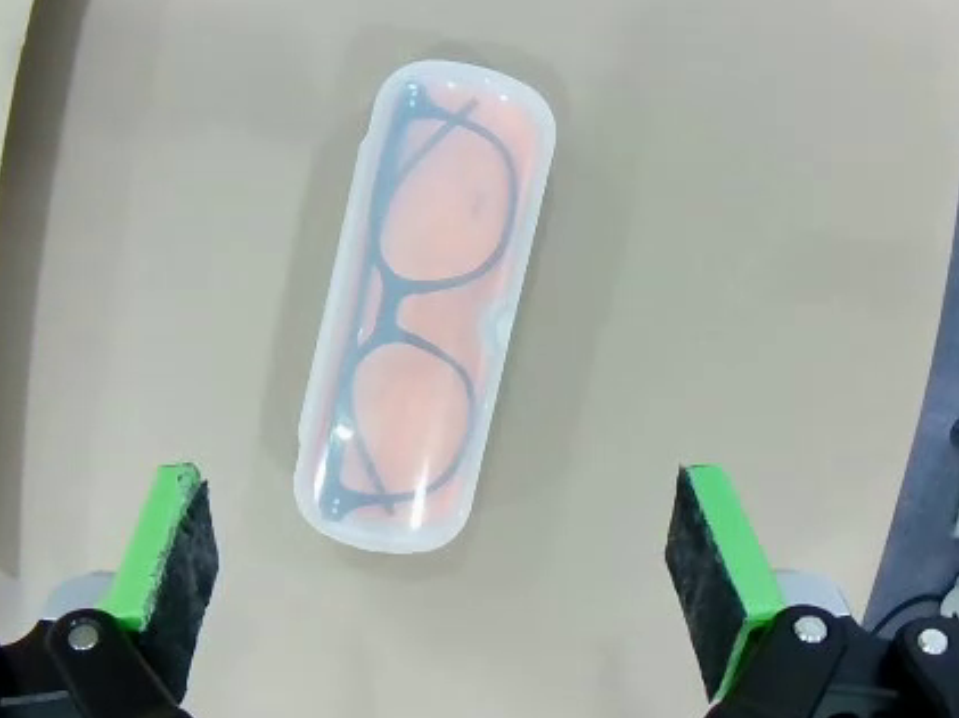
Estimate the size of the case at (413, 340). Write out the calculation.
True size ≈ 17.3 cm
Edges: (367, 550), (474, 67)
Size in the image = √((474 − 367)² + (550 − 67)²) = 495 px
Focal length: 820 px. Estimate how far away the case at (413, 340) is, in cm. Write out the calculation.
Distance from the camera = focal length × true size / size in the image = 820 × 17.3 / 495 = 28.7 cm
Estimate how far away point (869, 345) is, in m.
0.31
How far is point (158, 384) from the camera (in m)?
0.27
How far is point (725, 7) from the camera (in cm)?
29.4
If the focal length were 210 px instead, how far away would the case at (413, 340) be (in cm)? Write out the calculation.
Distance from the camera = focal length × true size / size in the image = 210 × 17.3 / 495 = 7.3 cm
